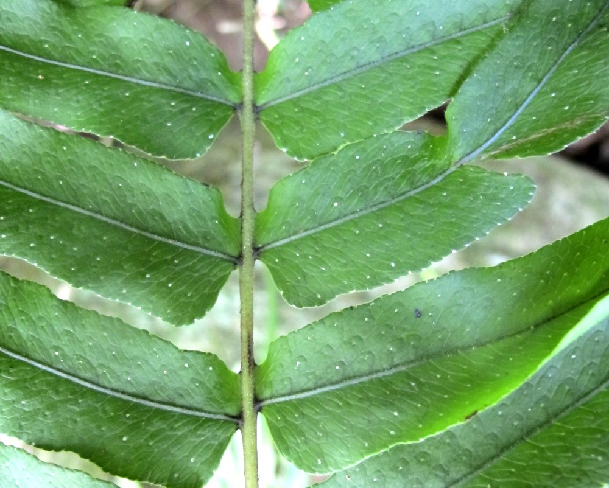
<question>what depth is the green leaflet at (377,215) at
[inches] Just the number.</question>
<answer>5.8</answer>
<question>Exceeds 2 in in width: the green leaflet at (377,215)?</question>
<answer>Nope.</answer>
